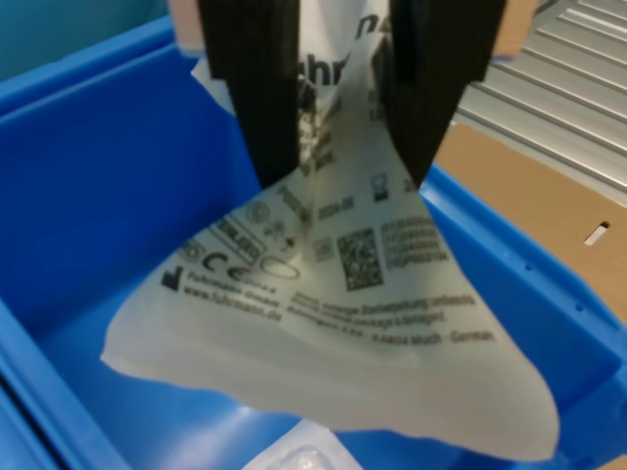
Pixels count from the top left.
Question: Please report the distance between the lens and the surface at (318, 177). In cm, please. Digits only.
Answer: 11.0

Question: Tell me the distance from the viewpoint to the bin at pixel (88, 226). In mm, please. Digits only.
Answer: 287

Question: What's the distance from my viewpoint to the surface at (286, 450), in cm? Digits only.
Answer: 26.2

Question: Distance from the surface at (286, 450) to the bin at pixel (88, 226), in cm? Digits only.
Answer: 13.8

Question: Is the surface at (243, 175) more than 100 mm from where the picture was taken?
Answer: Yes

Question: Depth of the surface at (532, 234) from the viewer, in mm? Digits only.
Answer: 391

